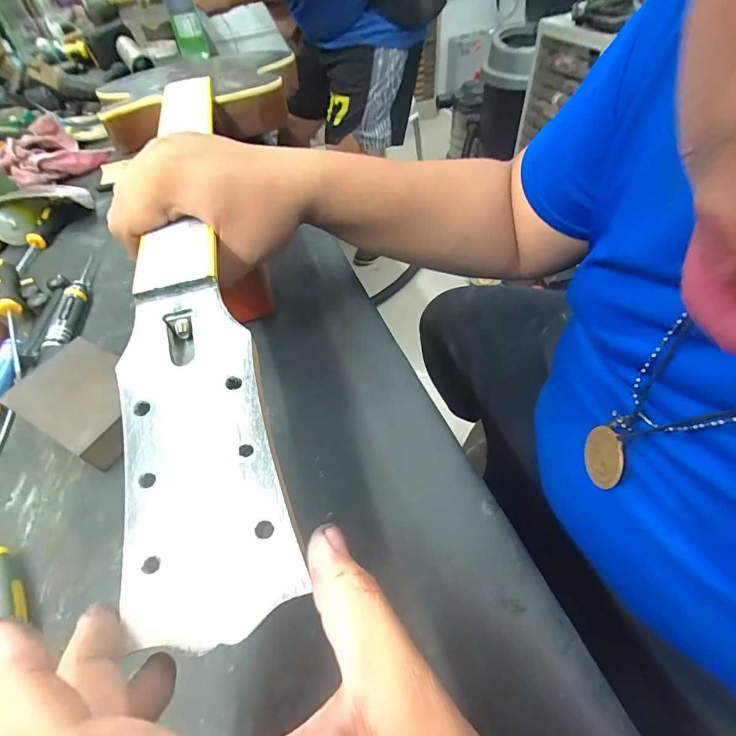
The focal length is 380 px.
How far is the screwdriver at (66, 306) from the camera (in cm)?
36.6
